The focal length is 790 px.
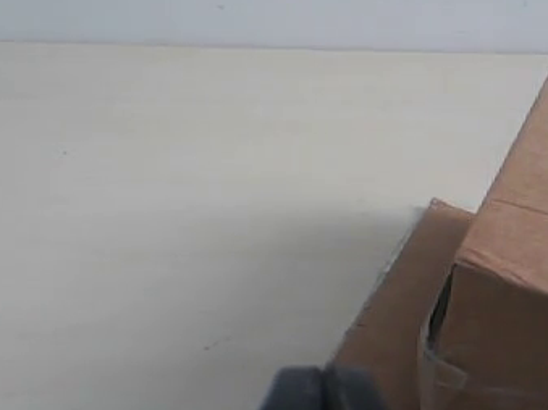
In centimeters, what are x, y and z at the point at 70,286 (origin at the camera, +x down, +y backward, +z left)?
(4.2, -41.7, 10.4)

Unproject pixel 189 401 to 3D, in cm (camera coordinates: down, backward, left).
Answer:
(8.7, -35.3, 3.7)

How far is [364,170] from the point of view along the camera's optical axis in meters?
0.516

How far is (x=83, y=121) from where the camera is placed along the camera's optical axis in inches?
22.19

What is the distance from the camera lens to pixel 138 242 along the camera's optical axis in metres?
0.448

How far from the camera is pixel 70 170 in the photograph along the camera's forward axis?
1.678ft

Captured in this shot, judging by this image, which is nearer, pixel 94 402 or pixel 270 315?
pixel 94 402

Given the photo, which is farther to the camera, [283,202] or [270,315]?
[283,202]

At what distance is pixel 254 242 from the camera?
0.449 m

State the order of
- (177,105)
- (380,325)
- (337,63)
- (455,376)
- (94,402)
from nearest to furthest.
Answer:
(455,376) < (94,402) < (380,325) < (177,105) < (337,63)

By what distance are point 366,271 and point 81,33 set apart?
368 millimetres

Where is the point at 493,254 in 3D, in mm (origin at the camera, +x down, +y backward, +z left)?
(17, -262, -74)

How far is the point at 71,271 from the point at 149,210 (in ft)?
0.219

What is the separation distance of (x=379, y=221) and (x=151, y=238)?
0.433 feet

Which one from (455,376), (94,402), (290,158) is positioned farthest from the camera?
(290,158)

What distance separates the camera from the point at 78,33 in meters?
0.673

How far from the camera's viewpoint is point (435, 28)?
67.1 cm

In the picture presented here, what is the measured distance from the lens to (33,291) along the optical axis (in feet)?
1.359

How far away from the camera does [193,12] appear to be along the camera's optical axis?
0.662 m

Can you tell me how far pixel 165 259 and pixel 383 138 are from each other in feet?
0.635

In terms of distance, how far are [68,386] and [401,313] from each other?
6.31 inches

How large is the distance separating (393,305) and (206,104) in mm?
254

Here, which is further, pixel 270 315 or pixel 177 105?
pixel 177 105
